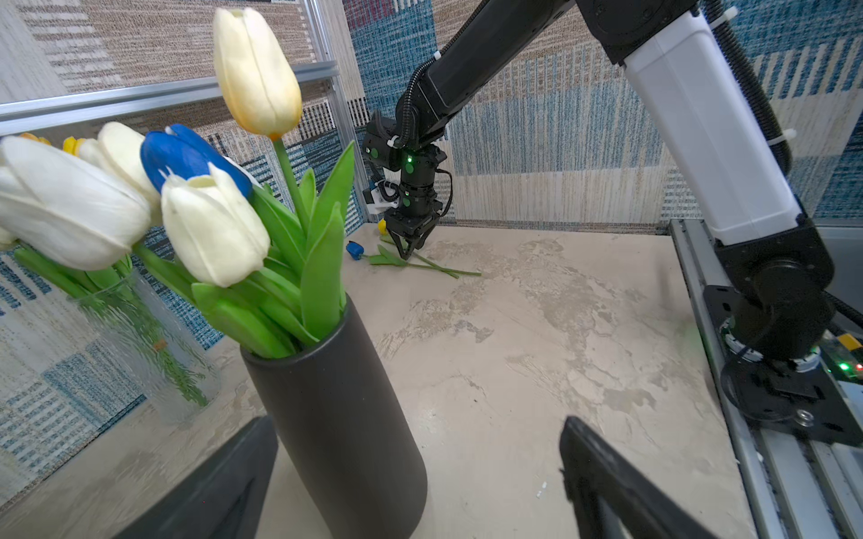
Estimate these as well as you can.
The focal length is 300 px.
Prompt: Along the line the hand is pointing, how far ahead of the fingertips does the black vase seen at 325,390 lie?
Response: 2.6 in

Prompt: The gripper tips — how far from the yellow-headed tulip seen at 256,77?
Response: 5.5 in

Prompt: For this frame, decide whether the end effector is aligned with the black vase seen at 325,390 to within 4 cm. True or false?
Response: false

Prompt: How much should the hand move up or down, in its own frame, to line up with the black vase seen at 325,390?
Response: 2.2 in down

